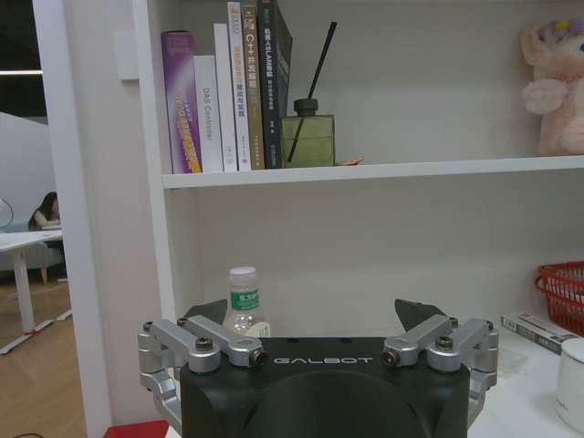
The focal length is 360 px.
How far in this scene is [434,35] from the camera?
2.372ft

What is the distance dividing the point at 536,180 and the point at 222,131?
2.248 ft

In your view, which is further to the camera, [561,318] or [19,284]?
[19,284]

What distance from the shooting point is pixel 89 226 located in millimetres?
709

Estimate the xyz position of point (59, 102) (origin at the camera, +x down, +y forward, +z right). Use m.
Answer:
(-0.230, 0.676, -0.441)

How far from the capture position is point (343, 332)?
2.543 feet

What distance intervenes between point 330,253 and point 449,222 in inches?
10.48

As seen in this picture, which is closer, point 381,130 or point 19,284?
point 381,130

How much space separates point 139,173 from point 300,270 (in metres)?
0.379

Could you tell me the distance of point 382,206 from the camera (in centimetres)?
75.5

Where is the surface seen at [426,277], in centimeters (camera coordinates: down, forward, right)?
(11.7, 78.2, 29.2)

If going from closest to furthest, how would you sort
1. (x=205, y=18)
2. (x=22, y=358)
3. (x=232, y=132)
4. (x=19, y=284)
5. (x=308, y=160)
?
1. (x=232, y=132)
2. (x=308, y=160)
3. (x=205, y=18)
4. (x=22, y=358)
5. (x=19, y=284)

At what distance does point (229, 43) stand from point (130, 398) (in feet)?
2.373

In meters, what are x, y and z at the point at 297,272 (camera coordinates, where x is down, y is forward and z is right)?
(0.101, 0.755, 0.009)

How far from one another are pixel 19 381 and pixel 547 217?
268.8cm

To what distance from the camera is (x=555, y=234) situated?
0.798m

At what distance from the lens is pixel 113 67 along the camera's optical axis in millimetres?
684

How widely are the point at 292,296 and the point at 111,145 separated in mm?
471

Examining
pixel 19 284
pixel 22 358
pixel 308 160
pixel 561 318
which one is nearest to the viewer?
pixel 308 160

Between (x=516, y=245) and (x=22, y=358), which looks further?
(x=22, y=358)

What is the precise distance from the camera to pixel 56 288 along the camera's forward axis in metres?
4.023

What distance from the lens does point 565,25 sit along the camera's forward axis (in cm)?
67.7

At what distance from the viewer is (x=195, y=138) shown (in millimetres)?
528
